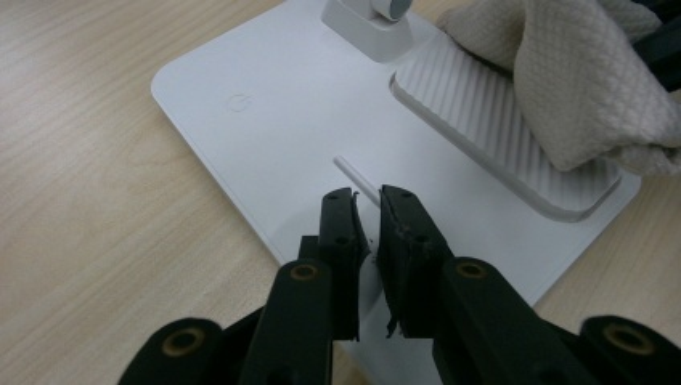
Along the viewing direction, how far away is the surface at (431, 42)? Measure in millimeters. 157
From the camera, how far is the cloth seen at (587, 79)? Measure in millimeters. 102
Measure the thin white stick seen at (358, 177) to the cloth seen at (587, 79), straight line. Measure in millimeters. 76
